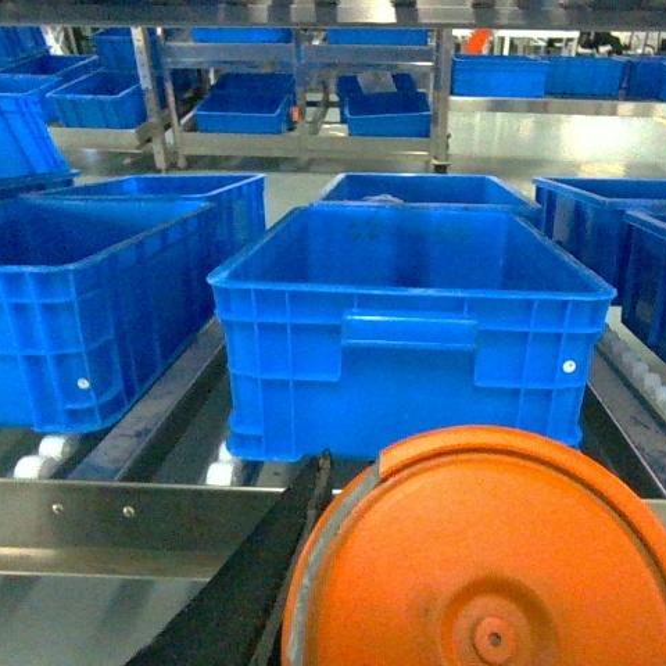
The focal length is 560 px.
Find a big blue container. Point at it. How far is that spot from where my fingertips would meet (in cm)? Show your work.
Where the fingertips would meet: pixel (433, 470), depth ~ 10.1 cm
Big blue container: pixel (382, 325), depth ~ 41.5 cm
Forward = object depth - fingertip depth = 41.5 - 10.1 = 31.4 cm
Right of the fingertips ~ -1.0 cm
Down from the fingertips ~ -3.8 cm
Distance = sqrt(forward**2 + right**2 + down**2) = sqrt(31.4**2 + (-1.0)**2 + (-3.8)**2) = 31.6 cm
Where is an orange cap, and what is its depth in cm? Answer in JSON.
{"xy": [487, 547], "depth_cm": 6.3}
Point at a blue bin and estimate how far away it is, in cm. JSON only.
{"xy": [586, 208], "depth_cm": 92.6}
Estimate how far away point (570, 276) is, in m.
0.512
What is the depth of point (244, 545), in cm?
7.3
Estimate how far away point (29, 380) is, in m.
0.494
